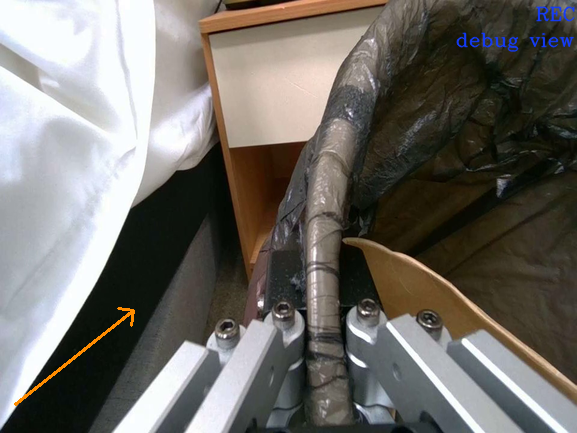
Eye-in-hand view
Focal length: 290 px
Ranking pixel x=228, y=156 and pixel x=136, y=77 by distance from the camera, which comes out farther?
pixel x=228, y=156
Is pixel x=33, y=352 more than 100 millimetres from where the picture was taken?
Yes.
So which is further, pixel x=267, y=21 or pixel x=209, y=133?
pixel x=209, y=133
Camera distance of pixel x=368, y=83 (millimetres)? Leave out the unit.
141
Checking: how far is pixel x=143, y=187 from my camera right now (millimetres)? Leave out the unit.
332
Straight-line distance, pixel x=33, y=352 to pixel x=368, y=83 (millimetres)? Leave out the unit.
236
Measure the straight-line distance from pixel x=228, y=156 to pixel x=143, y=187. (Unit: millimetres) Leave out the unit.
207
